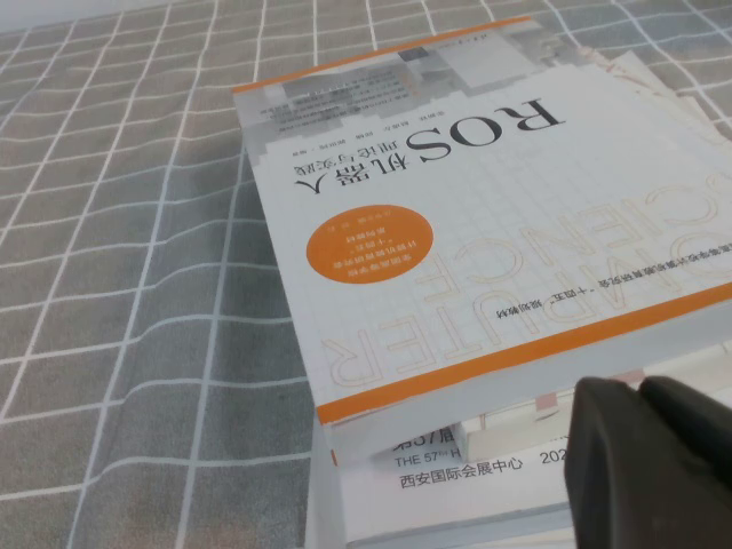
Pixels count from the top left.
As seen in the photo, which lies farther from the camera: the spot at pixel (146, 255) or the spot at pixel (143, 350)? The spot at pixel (146, 255)
How far is the spot at pixel (2, 229) from me, looking through this camera? A rough figure will do. 0.44 metres
Pick the farther one: the spot at pixel (203, 478) or the spot at pixel (136, 197). The spot at pixel (136, 197)
Quick one: depth of the spot at pixel (138, 361)? A rough figure will do. 0.32 metres
For this image, determine the depth of the spot at pixel (605, 515). A rough figure will do. 0.10 metres
Based on this photo, what's the distance between the spot at pixel (146, 255) and the spot at pixel (138, 361)? A rough figure will do. 0.09 metres
